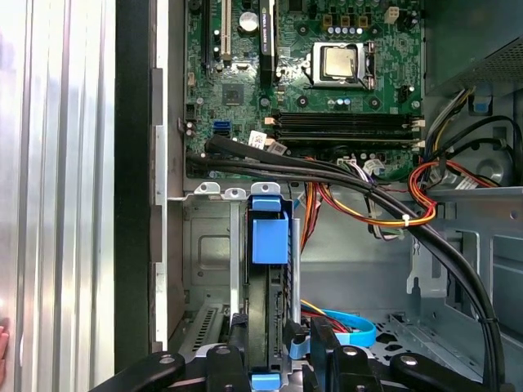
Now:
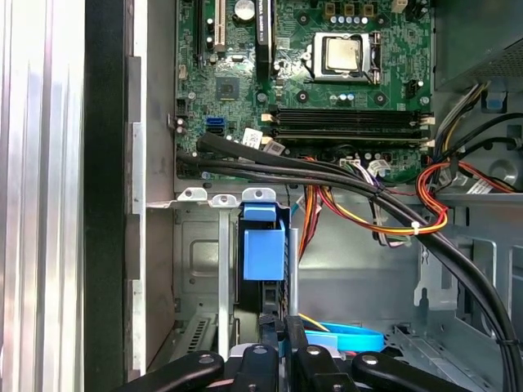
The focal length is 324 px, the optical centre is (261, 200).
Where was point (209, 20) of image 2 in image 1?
[216, 32]
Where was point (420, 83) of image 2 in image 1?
[411, 88]
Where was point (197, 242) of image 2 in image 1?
[205, 238]
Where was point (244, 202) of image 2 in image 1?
[252, 195]
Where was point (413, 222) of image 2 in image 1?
[404, 215]
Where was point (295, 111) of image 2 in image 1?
[296, 115]
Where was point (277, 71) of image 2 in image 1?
[279, 78]
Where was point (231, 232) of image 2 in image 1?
[241, 222]
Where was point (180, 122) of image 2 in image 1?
[189, 125]
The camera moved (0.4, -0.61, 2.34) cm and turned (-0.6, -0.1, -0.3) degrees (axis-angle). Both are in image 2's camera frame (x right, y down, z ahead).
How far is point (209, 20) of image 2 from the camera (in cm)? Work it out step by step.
Same point in image 1: (216, 32)
Lens distortion: small
Without the rotation = (216, 32) rotated by (0.6, 0.1, 0.3) degrees = (217, 27)
Parallax in x = 217 - 209 = 8 px, too small to triangulate
Depth ≈ 30.4 cm
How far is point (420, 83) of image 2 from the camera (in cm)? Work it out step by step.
Same point in image 1: (411, 88)
Lens distortion: small
Without the rotation = (411, 88) rotated by (0.6, 0.1, 0.3) degrees = (413, 85)
Parallax in x = 413 - 420 = -7 px, too small to triangulate
Depth ≈ 30.5 cm
